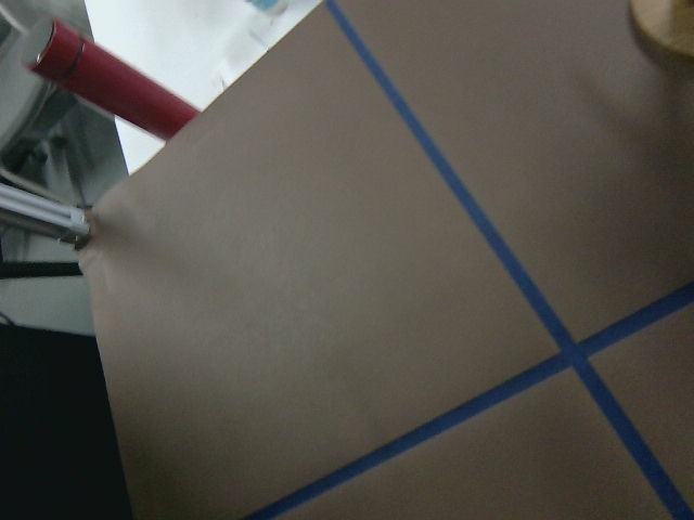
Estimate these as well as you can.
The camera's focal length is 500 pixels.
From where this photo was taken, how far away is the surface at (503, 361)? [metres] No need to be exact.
0.32 metres, roughly.
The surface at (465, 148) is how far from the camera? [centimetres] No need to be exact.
37 centimetres, roughly.
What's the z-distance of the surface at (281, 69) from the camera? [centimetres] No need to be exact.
I'd say 49 centimetres.
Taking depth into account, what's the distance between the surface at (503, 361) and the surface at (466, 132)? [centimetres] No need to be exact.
Around 17 centimetres.
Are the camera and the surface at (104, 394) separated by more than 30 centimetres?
Yes
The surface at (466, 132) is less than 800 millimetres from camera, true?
Yes
